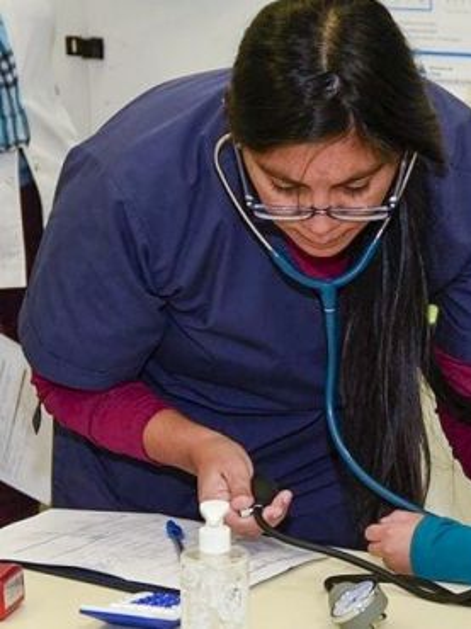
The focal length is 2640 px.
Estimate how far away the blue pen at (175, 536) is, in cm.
223.6
